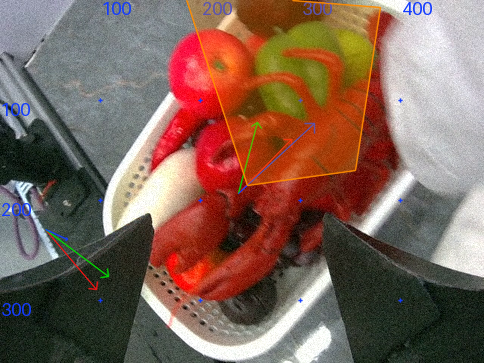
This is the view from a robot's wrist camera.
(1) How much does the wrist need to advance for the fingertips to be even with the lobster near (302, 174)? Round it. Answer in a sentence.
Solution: The fingertips would draw level with the lobster near (302, 174) after a forward move of 6 centimeters.
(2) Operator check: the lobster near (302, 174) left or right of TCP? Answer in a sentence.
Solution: Relative to the gripper, the lobster near (302, 174) is on the right.
